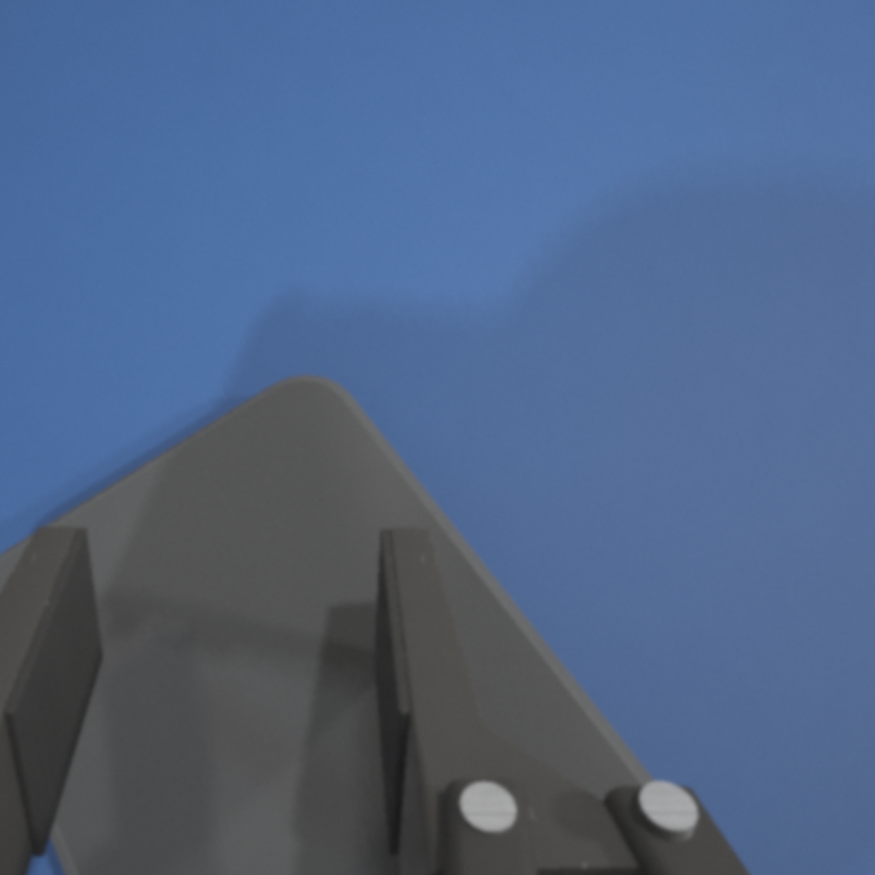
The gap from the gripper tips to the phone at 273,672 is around 16 mm.
